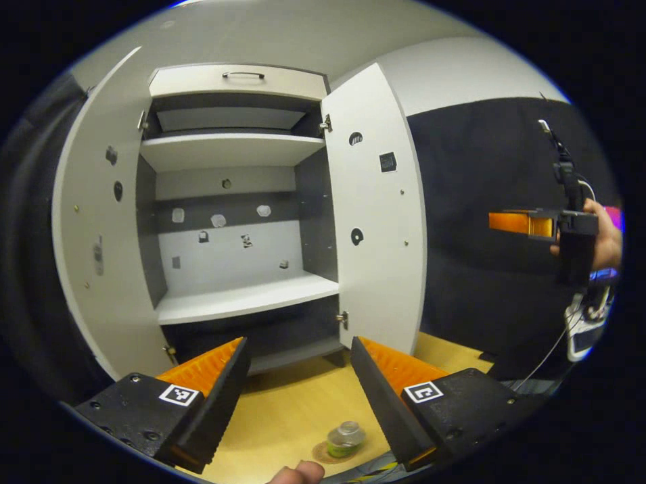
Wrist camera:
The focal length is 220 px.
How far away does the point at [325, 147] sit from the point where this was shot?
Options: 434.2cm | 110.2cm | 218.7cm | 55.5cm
55.5cm
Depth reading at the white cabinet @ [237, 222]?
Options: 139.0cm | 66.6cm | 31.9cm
66.6cm
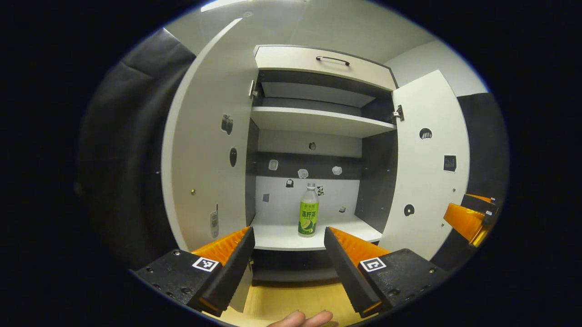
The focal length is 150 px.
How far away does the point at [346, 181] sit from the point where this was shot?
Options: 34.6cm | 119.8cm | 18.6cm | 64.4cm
64.4cm
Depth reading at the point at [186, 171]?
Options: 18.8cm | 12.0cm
12.0cm
